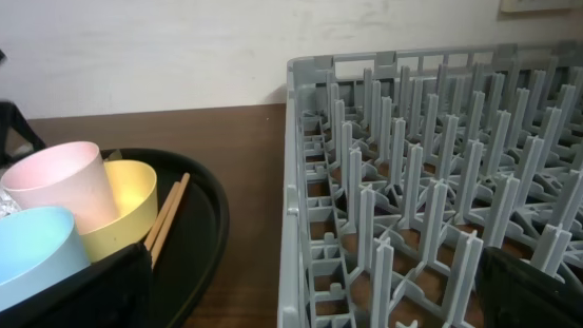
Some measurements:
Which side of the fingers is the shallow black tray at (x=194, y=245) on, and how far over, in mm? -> 114 mm left
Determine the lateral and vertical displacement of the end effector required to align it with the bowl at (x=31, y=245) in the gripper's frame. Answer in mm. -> 213 mm left / 110 mm down
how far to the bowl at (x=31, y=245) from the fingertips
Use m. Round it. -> About 0.27 m
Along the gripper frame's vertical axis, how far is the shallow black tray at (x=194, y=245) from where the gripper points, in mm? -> 159 mm down
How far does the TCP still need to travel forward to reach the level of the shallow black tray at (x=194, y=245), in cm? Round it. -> About 18 cm
